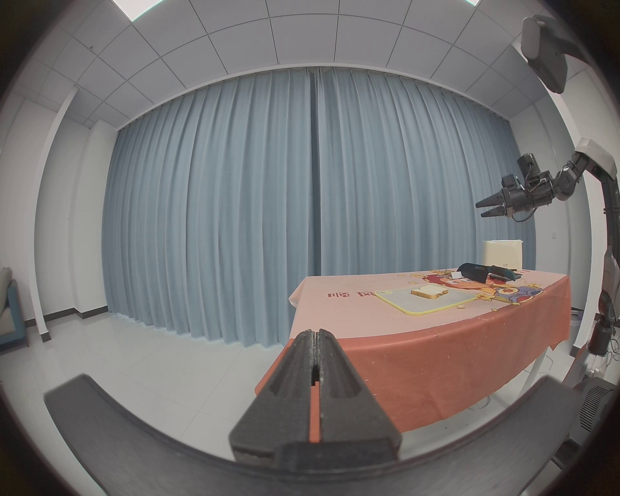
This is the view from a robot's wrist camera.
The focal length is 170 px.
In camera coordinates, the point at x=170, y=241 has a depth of 1.26m.
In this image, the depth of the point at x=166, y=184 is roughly 1.23m.
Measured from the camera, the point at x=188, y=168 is 1.23m away.
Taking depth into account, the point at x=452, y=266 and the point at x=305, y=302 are 1.50m apart.
